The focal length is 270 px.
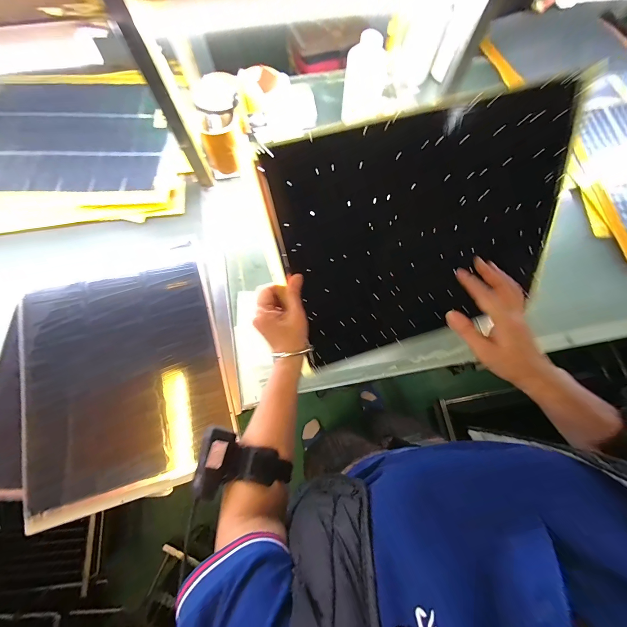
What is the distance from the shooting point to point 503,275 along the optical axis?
352 mm

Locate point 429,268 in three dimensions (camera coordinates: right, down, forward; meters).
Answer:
(0.180, -0.069, 0.423)

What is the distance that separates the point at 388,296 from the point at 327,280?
4.42 inches

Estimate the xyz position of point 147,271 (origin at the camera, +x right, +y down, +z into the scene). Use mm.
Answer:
(-332, -85, 546)

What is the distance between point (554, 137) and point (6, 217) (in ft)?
3.29

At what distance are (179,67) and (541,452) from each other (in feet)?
3.09

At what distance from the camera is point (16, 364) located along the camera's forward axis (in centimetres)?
49.4

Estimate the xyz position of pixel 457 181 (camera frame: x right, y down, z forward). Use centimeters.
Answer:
(19.2, -17.7, 36.4)

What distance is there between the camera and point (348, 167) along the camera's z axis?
1.067 feet

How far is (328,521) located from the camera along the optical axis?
0.708ft

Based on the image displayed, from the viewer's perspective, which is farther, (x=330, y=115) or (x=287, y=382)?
(x=330, y=115)

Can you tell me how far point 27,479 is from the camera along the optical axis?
451mm

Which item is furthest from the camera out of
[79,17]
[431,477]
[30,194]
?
[30,194]

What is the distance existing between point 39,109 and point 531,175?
1.05 meters

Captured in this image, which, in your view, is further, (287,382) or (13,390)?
(13,390)

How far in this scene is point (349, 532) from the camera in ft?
0.65

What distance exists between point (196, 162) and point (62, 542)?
4.206 ft

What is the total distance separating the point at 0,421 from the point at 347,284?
2.132 feet

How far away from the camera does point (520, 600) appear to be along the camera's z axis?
13.1 centimetres

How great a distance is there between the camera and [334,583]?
16.4 centimetres

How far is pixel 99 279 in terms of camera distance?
554 mm

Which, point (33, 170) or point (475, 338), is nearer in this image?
point (475, 338)

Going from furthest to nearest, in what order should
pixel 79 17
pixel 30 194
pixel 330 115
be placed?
pixel 330 115, pixel 30 194, pixel 79 17
